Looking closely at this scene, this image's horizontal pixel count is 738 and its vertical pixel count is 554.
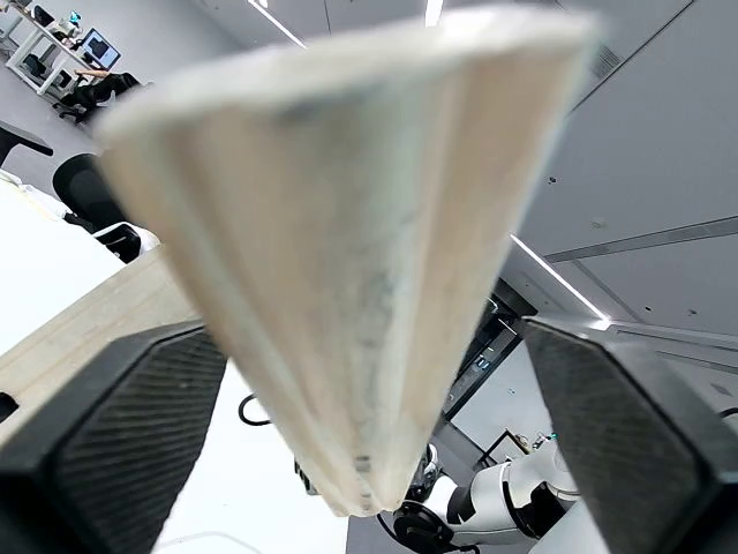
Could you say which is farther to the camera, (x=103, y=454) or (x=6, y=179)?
(x=6, y=179)

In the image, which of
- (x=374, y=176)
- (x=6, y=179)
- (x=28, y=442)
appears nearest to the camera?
(x=28, y=442)

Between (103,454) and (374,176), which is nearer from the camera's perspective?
(103,454)

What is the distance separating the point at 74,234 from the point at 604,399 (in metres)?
0.82

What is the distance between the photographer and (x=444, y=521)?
1.371ft

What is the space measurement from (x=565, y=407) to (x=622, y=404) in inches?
0.68

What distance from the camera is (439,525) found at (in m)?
0.41

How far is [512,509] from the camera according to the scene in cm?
35.9

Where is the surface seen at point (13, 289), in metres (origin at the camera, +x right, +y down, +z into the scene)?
(-0.435, -0.015, 0.414)

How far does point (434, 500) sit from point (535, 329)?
0.41 metres

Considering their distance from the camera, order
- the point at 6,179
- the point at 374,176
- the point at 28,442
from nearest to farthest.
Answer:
1. the point at 28,442
2. the point at 374,176
3. the point at 6,179

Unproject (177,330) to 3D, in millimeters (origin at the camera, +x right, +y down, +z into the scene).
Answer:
(-42, 6, 74)

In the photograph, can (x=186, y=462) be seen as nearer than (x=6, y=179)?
Yes

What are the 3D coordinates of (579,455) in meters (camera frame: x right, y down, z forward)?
(0.040, 0.030, 0.070)

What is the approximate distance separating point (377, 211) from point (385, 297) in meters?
0.02

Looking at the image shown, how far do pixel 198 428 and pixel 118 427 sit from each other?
0.03 meters

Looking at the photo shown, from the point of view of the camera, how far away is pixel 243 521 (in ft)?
1.29

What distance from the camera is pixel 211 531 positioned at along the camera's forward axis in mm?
353

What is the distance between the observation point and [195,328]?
0.08 m

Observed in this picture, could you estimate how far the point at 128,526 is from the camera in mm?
55

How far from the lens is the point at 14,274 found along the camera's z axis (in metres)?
0.44

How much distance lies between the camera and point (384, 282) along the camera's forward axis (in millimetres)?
73

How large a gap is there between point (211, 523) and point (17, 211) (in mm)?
581
